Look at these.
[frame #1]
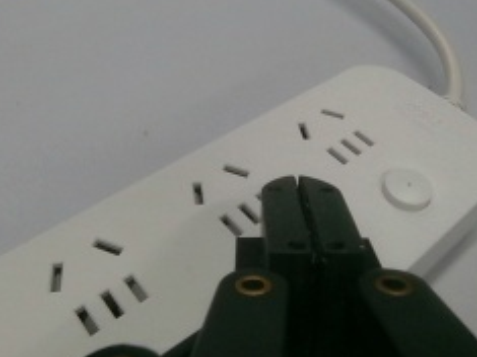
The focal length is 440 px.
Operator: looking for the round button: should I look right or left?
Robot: right
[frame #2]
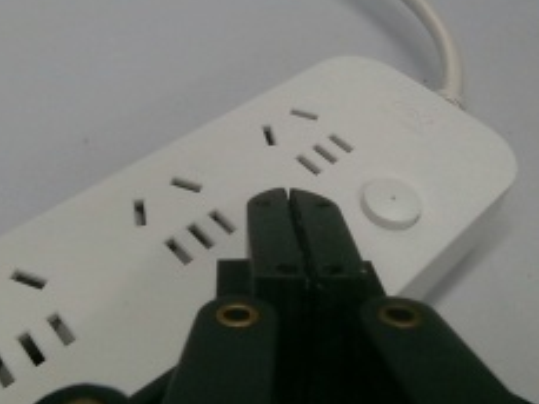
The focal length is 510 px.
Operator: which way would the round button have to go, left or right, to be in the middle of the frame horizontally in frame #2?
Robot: left
